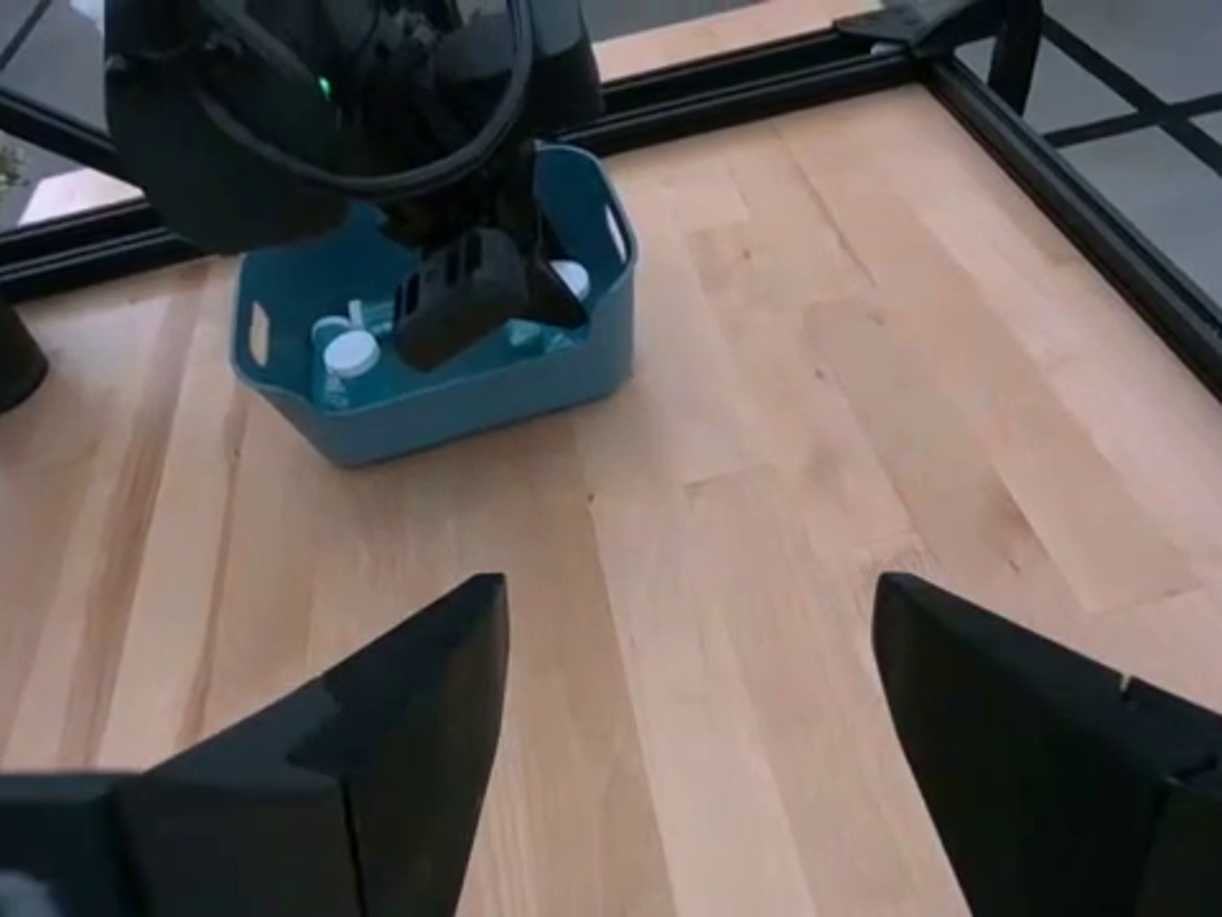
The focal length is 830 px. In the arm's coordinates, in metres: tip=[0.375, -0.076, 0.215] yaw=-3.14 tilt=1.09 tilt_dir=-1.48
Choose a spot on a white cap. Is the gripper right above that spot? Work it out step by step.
White cap: pixel (355, 347)
Spot straight below the gripper: below the image
Error right in the image ≈ -0.165 m
Error up in the image ≈ 0.253 m
Image right, in the arm's axes = (cos(yaw), sin(yaw)) = (cos(-3.14), sin(-3.14)) = (-1.000, -0.002)
Image up, in the arm's axes = (-sin(yaw), cos(yaw)) = (0.002, -1.000)
Move = error right * image right + error up * image up = -0.165 * (-1.000, -0.002) + 0.253 * (0.002, -1.000) = (0.166, -0.253) m
Goal = tip + move = (0.375, -0.076) + (0.166, -0.253) = (0.541, -0.329) m
Length of the move = sqrt(0.166^2 + (-0.253)^2) = 0.303 m
Lined up (within 0.02 m)? 0.303 >= 0.02, so no
